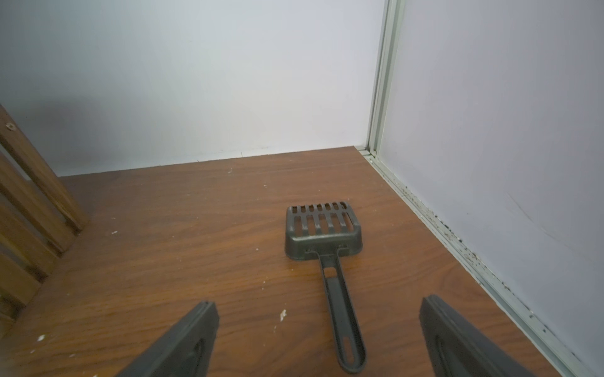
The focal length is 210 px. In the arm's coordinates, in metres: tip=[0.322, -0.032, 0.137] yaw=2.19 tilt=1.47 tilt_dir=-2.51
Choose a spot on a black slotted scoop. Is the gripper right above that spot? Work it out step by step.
Black slotted scoop: at (321, 226)
Where the gripper would land: below the image
Gap right in the image ≈ 0.005 m
Gap up in the image ≈ 0.146 m
Image right, in the arm's axes = (cos(yaw), sin(yaw)) = (cos(2.19), sin(2.19)) = (-0.580, 0.814)
Image up, in the arm's axes = (-sin(yaw), cos(yaw)) = (-0.814, -0.580)
Move = gap right × image right + gap up × image up = 0.005 × (-0.580, 0.814) + 0.146 × (-0.814, -0.580) = (-0.122, -0.081) m
Goal = tip + move = (0.322, -0.032) + (-0.122, -0.081) = (0.200, -0.113) m
Distance to move = √((-0.122)² + (-0.081)²) = 0.146 m
Lined up (within 0.02 m)? 0.146 ≥ 0.02, so no
